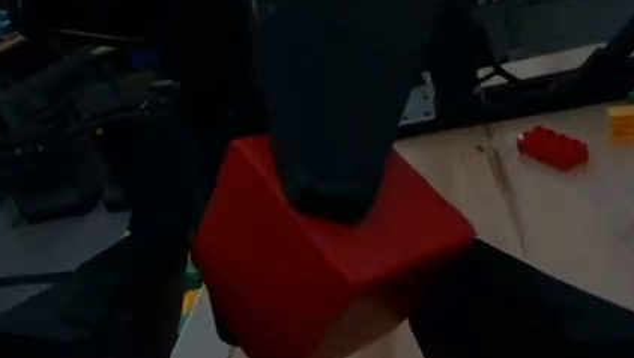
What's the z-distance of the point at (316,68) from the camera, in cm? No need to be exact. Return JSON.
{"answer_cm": 8}
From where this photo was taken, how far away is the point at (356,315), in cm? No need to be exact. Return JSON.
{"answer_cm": 7}
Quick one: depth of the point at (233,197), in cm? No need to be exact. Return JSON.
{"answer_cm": 7}
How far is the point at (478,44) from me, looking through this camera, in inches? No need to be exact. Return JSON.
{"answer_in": 25}
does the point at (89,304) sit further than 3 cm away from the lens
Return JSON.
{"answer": true}
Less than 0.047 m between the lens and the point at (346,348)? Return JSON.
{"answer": false}
